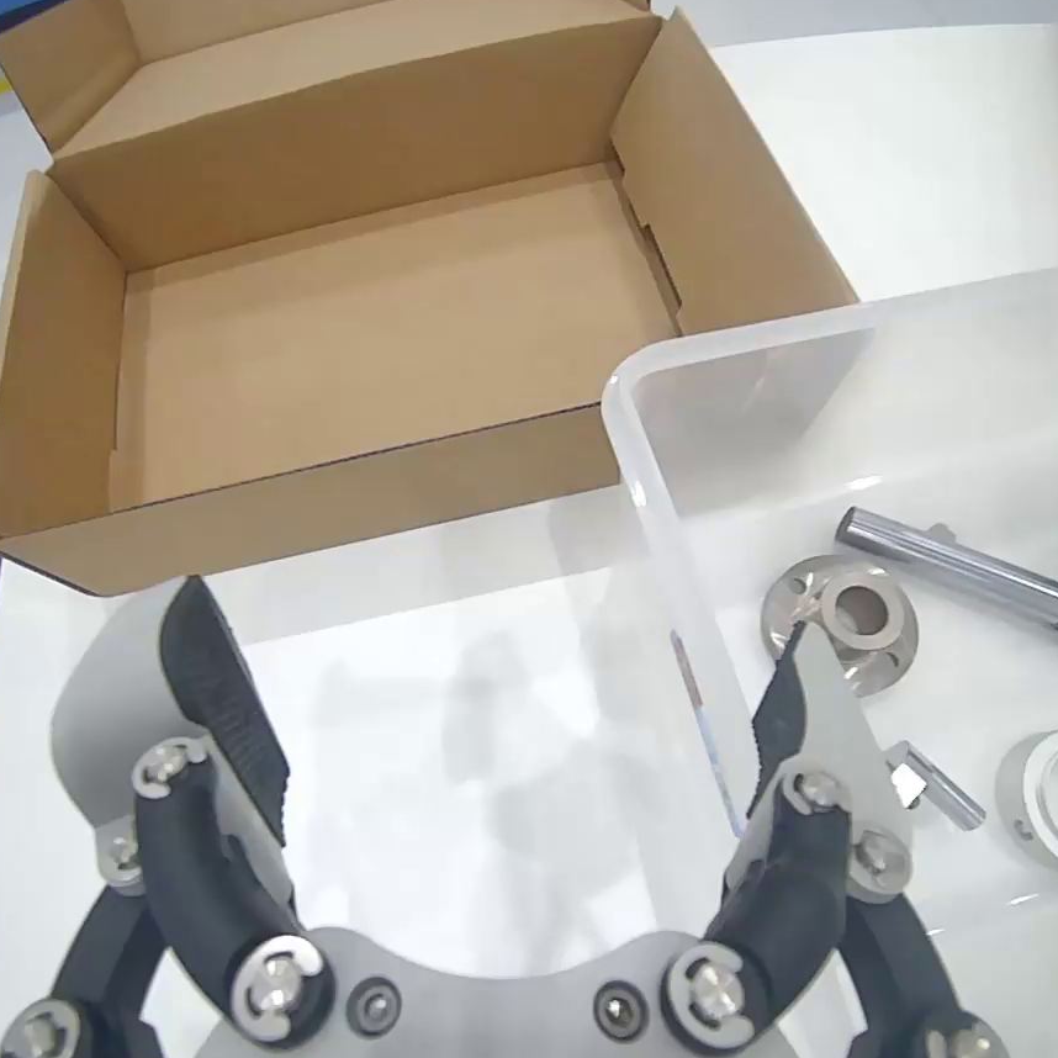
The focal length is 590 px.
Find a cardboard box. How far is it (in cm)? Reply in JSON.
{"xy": [349, 236], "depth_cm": 32.2}
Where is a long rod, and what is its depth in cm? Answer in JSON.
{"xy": [1029, 593], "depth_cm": 21.2}
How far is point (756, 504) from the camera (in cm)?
24.2
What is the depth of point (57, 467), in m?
0.252
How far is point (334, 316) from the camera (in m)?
0.305
